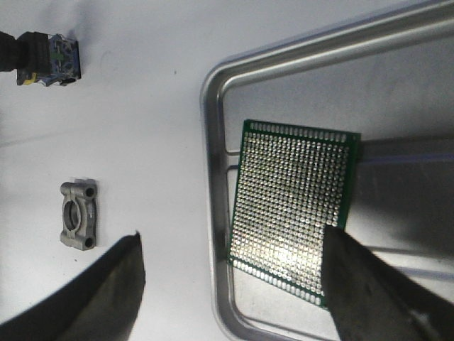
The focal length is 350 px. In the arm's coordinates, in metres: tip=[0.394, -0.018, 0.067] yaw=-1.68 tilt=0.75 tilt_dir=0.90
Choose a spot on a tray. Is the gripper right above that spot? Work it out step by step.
Tray: at (376, 78)
Where the gripper would land: (310, 231)
Gap right in the picture ≈ 0.030 m
Gap up in the picture ≈ 0.066 m
Picture right, in the arm's axes = (cos(yaw), sin(yaw)) = (cos(-1.68), sin(-1.68)) = (-0.109, -0.994)
Picture up, in the arm's axes = (-sin(yaw), cos(yaw)) = (0.994, -0.109)
Move = gap right × picture right + gap up × picture up = 0.030 × (-0.109, -0.994) + 0.066 × (0.994, -0.109) = (0.062, -0.037) m
Goal = tip + move = (0.394, -0.018) + (0.062, -0.037) = (0.456, -0.055) m
Distance to move = √(0.062² + (-0.037)²) = 0.072 m
Lined up (within 0.02 m)? 0.072 ≥ 0.02, so no
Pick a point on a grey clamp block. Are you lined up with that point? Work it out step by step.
Grey clamp block: at (78, 234)
Where the gripper would land: (310, 231)
Gap right in the picture ≈ -0.200 m
Gap up in the picture ≈ -0.021 m
Picture right, in the arm's axes = (cos(yaw), sin(yaw)) = (cos(-1.68), sin(-1.68)) = (-0.109, -0.994)
Picture up, in the arm's axes = (-sin(yaw), cos(yaw)) = (0.994, -0.109)
Move = gap right × picture right + gap up × picture up = -0.200 × (-0.109, -0.994) + (-0.021) × (0.994, -0.109) = (0.001, 0.201) m
Goal = tip + move = (0.394, -0.018) + (0.001, 0.201) = (0.395, 0.183) m
Distance to move = √(0.001² + 0.201²) = 0.201 m
Lined up (within 0.02 m)? 0.201 ≥ 0.02, so no
